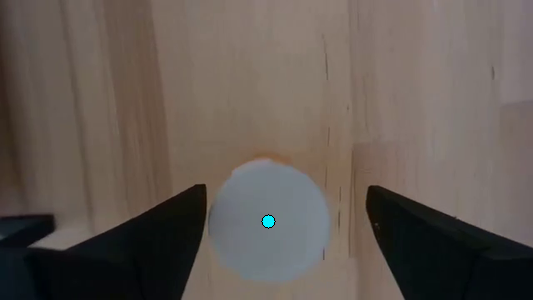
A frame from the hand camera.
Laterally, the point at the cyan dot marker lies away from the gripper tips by 1.0 cm to the left.
